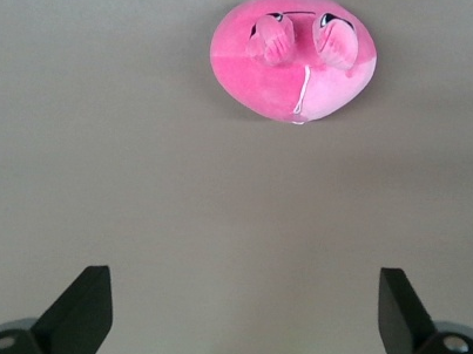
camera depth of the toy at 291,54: 45.4 cm
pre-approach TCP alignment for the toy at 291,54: right: 2.8 cm, up: 10.5 cm
